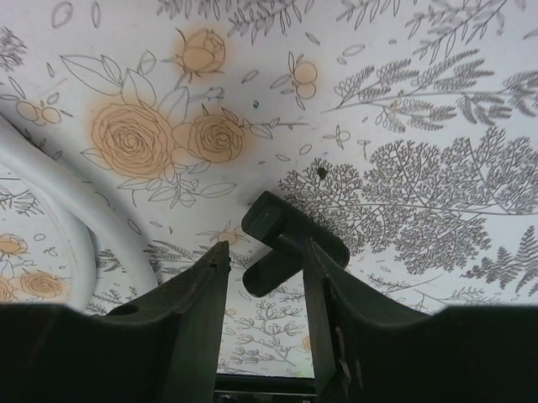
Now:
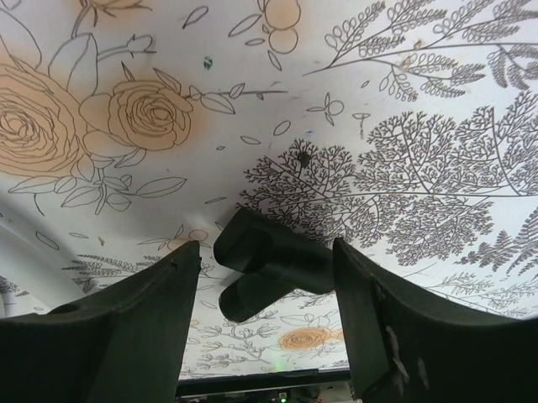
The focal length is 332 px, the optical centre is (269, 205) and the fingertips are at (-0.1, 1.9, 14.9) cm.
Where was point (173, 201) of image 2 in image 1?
[225, 201]
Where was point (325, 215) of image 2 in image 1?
[340, 220]
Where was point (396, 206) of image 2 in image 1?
[399, 216]
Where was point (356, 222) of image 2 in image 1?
[366, 229]
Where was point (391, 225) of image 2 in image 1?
[396, 233]
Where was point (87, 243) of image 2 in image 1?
[161, 231]
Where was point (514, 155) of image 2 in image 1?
[496, 178]
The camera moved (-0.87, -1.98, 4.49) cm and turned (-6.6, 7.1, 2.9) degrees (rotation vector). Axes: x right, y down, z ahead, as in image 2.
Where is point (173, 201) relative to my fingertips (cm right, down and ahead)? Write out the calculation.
In image 1: (225, 201)
Lens distortion: small
Without the rotation = (225, 201) rotated by (6.6, -7.1, -2.9) degrees = (181, 165)
Shift in y = 165 - 201 = -36 px
Pixels from centre = 165 - 205 = -40 px
Depth = (focal length * move down - pixels from centre * move ahead) / shift = (332 * (-1.98) - (-40) * 4.49) / (-36) = (-657.36 - (-179.6)) / (-36) = -477.76 / (-36) = 13.3 cm
Right of the camera = (x - centre x) * depth / focal length = (173 - 269) * 13.3 / 332 = -3.8 cm
Down from the camera = (y - centre y) * depth / focal length = (201 - 205) * 13.3 / 332 = -0.2 cm
From the fingertips = (right, down, depth) - fingertips = (-3.8, -0.2, 13.3) - (-0.1, 1.9, 14.9) = (-3.7, -2.1, -1.6) cm
Between the fingers? no
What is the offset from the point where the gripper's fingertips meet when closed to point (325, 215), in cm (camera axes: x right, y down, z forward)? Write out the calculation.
In image 1: (340, 220)
Lens distortion: small
Without the rotation = (340, 220) rotated by (6.6, -7.1, -2.9) degrees = (298, 179)
Shift in y = 179 - 215 = -36 px
Pixels from centre = 179 - 205 = -26 px
Depth = (focal length * move down - pixels from centre * move ahead) / shift = (332 * (-1.98) - (-26) * 4.49) / (-36) = (-657.36 - (-116.74)) / (-36) = -540.62 / (-36) = 15.0 cm
Right of the camera = (x - centre x) * depth / focal length = (325 - 269) * 15.0 / 332 = 2.5 cm
Down from the camera = (y - centre y) * depth / focal length = (215 - 205) * 15.0 / 332 = 0.5 cm
From the fingertips = (right, down, depth) - fingertips = (2.5, 0.5, 15.0) - (-0.1, 1.9, 14.9) = (2.6, -1.4, 0.1) cm
Between the fingers? maybe
